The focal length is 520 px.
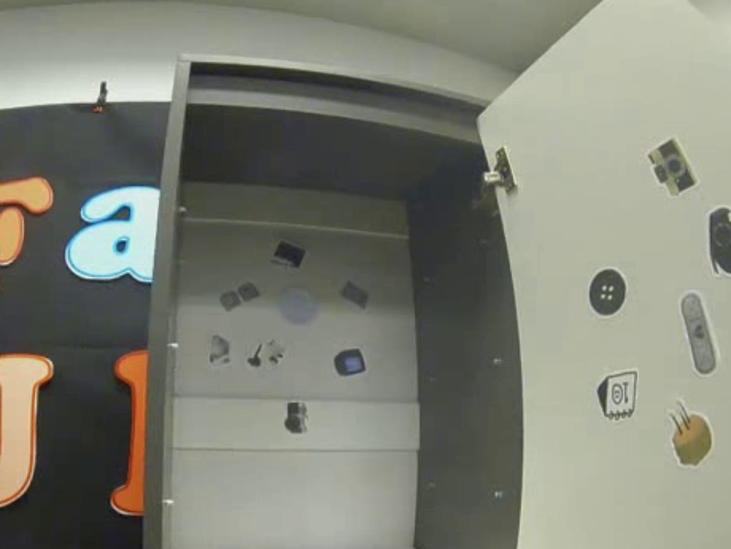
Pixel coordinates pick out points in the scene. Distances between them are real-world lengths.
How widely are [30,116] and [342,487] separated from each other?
1.096 m

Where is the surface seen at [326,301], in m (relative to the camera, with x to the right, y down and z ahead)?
(-0.058, 0.046, 0.762)

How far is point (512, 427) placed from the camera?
1.661 ft

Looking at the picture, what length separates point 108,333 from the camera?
0.800 metres

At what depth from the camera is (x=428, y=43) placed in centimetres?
192.7

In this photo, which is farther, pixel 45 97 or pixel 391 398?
pixel 45 97

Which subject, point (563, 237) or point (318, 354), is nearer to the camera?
point (563, 237)

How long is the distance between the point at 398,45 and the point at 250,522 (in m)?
1.897

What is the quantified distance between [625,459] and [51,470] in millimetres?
826

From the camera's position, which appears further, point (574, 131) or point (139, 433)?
point (139, 433)

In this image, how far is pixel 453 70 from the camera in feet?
6.213

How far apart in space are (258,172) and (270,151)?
87 millimetres

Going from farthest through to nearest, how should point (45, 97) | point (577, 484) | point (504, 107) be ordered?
point (45, 97) → point (504, 107) → point (577, 484)

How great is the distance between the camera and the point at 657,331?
346 millimetres

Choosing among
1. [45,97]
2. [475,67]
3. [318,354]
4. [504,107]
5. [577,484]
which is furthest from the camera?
[475,67]

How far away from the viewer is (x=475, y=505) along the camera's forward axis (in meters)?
0.533

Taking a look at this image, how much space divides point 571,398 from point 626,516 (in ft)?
0.425

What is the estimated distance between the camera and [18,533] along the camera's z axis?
59.5 centimetres

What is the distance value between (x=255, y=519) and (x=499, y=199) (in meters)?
0.562

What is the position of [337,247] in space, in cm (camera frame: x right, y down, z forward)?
(-4.2, -4.9, 80.7)

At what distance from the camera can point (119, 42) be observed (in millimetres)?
1155

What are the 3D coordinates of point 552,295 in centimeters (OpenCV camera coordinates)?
(18.2, 1.3, 47.5)

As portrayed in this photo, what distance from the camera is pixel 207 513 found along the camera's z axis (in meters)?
0.585
